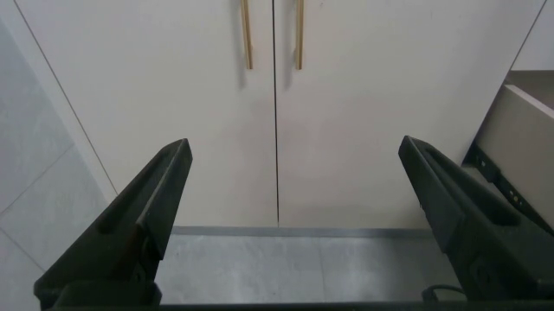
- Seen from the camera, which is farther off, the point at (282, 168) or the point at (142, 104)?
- Probably the point at (282, 168).
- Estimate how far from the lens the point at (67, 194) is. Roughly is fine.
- It's roughly 596 mm from the lens.
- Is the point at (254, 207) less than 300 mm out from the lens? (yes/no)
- No
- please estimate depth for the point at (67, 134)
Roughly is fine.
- Around 590 mm.
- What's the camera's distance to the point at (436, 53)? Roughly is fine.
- Estimated at 464 mm.
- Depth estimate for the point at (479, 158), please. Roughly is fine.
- 574 mm or so.
